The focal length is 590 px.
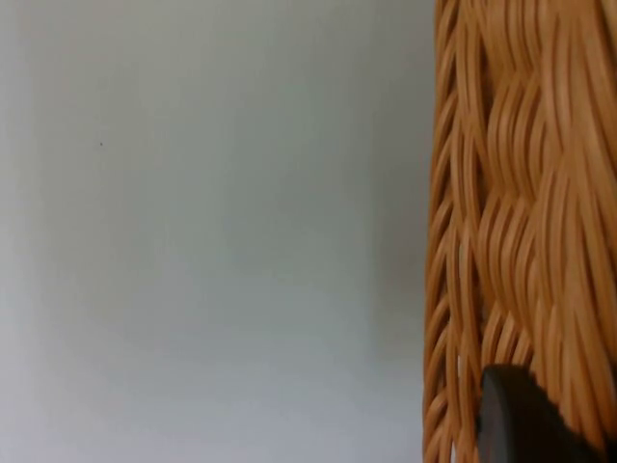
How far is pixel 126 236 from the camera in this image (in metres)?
0.27

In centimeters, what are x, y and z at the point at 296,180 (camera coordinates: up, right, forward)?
(3.2, -0.8, 30.5)

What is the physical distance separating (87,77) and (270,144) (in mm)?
89

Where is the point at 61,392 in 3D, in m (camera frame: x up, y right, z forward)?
(-0.066, -0.111, 0.263)

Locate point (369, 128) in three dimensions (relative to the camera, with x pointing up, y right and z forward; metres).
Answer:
(0.062, 0.031, 0.323)

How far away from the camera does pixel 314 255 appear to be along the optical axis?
0.31 metres

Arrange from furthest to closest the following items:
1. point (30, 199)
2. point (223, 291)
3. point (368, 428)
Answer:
point (368, 428) > point (223, 291) > point (30, 199)

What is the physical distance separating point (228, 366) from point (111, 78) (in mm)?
146

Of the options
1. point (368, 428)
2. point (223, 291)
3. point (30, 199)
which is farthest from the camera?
point (368, 428)

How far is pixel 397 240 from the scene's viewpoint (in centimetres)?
33.5

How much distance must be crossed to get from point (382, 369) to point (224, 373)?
93 mm

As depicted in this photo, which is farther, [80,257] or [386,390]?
[386,390]

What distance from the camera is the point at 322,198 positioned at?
0.31 meters

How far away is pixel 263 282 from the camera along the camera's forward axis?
30.1cm

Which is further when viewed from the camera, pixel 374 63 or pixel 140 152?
pixel 374 63

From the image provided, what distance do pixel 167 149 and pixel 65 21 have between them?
6.7cm

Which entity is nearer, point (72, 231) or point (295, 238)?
point (72, 231)

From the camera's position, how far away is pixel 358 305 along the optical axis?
0.33 metres

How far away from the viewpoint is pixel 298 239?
1.011 ft

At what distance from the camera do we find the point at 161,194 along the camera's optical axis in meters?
0.28

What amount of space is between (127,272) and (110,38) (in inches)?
4.10

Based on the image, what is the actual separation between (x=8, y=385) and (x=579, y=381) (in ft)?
0.78

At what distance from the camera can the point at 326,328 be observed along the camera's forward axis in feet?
1.05
